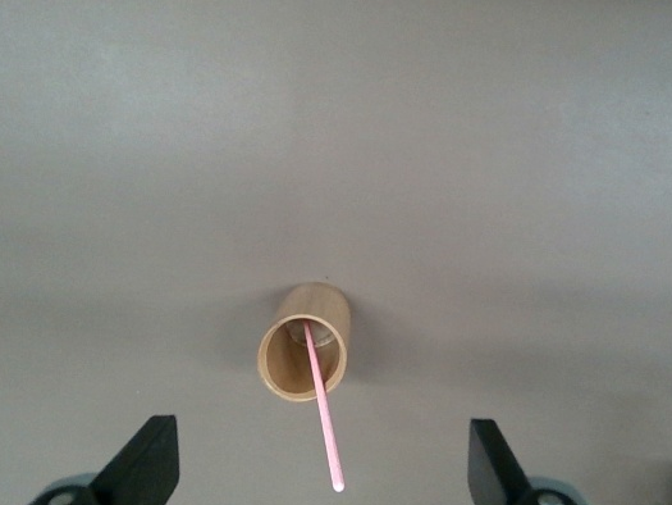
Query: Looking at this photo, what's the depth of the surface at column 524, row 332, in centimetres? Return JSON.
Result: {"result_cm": 55.1}
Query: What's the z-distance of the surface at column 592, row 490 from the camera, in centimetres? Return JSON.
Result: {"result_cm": 58.3}
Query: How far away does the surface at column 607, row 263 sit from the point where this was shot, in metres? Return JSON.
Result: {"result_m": 0.530}
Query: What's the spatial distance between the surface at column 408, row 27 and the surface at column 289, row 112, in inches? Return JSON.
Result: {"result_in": 5.9}
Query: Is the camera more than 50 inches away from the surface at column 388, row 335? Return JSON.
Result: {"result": false}
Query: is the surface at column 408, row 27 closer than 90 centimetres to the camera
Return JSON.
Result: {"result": true}
